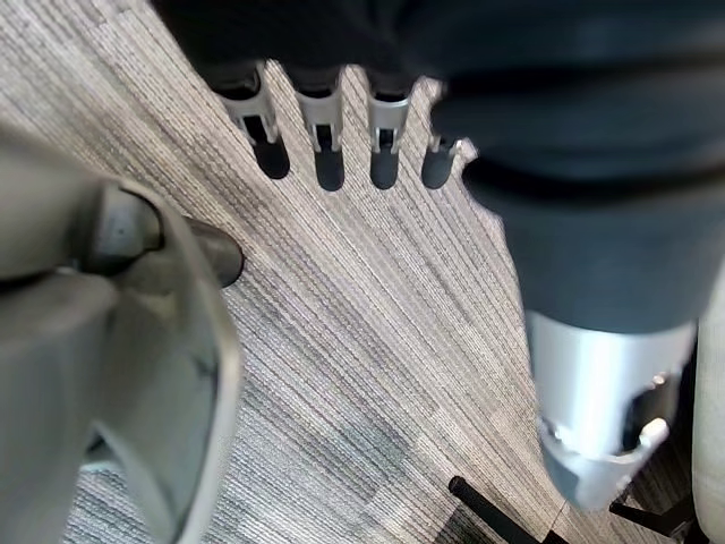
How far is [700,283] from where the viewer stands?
7.7 centimetres

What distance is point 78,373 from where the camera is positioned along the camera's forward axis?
92 mm

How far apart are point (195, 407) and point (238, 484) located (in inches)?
15.03

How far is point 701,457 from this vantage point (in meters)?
0.586

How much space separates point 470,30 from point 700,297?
0.077m

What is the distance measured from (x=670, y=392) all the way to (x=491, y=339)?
47.5cm

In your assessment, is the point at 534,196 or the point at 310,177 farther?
the point at 310,177

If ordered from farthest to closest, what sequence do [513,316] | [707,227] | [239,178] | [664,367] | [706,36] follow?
[513,316], [239,178], [664,367], [707,227], [706,36]

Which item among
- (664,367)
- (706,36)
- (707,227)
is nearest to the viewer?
(706,36)

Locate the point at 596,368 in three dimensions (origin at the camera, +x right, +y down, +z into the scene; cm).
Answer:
(6.1, 2.1, 9.7)

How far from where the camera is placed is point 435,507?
0.540 metres

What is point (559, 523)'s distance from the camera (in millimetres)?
678

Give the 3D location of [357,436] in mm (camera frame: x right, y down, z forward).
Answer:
(-16, 192, 471)

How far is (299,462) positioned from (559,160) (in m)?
0.458

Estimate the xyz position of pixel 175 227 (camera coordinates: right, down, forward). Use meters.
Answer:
(-0.067, -0.022, 0.122)

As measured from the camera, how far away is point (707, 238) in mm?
69

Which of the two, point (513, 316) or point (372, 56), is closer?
point (372, 56)

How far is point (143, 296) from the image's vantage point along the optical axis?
11.1cm

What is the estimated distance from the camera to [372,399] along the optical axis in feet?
1.562

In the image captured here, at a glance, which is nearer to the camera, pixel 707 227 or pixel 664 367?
pixel 707 227

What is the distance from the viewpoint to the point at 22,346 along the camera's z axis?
0.073m

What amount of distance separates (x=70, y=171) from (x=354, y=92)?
15.36 inches

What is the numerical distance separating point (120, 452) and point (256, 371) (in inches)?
12.29
